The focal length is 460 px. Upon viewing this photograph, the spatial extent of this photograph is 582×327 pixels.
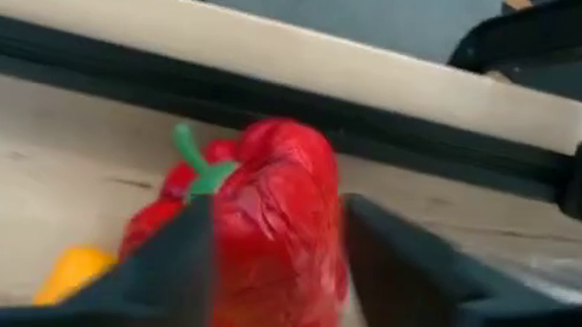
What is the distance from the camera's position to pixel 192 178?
141 millimetres

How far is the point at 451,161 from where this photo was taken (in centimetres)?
18.9

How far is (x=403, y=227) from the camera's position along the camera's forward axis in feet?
0.29

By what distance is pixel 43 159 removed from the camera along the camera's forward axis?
0.17 m

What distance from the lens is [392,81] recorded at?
0.18m

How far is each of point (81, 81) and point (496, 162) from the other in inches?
6.34

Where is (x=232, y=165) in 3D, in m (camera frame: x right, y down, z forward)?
(-0.018, 0.001, 0.135)

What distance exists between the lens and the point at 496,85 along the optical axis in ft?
0.63

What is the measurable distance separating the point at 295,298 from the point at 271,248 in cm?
1.8

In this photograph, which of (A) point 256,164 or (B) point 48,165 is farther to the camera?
(B) point 48,165

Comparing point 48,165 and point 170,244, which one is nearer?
point 170,244

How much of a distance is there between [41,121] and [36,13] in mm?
41

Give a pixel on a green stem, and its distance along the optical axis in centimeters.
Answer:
[211,178], 13.3 centimeters

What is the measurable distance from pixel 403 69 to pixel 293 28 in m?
0.05

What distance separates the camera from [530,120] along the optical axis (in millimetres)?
191

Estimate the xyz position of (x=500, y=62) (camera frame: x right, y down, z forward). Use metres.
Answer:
(0.095, -0.047, 0.218)

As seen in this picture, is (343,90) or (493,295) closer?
(493,295)

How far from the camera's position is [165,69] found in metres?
0.16
